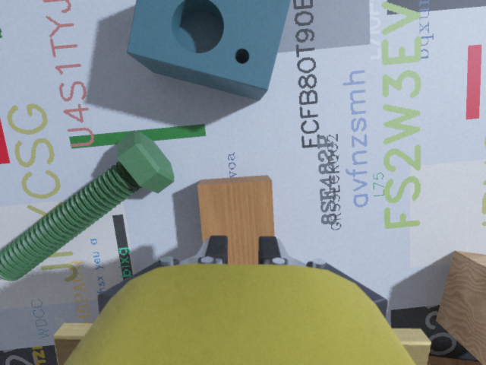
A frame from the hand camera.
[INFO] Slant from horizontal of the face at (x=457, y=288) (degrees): 90°
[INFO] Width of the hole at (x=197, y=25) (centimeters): 2.3 cm
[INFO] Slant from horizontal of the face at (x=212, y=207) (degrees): 0°
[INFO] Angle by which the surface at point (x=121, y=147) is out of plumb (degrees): 30°
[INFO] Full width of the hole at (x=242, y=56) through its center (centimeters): 0.7 cm
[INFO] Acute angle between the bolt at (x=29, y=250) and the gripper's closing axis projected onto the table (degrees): 37°
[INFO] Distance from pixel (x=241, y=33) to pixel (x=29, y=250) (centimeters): 16.1 cm
